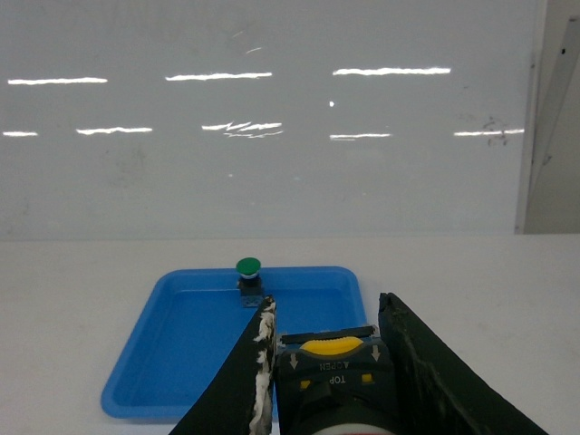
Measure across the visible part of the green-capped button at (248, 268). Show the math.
Real size ≈ 3.6 cm
Edge pixels: (236, 268), (260, 268)
Size in pixels = 260 - 236 = 24 px
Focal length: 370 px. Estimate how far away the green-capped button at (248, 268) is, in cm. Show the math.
Distance = focal length × real size / size in pixels = 370 × 3.6 / 24 = 55.5 cm
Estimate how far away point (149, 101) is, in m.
0.724
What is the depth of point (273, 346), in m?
0.080
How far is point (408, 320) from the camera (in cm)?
8.3
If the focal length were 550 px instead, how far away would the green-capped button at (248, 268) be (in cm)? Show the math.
Distance = focal length × real size / size in pixels = 550 × 3.6 / 24 = 82.5 cm
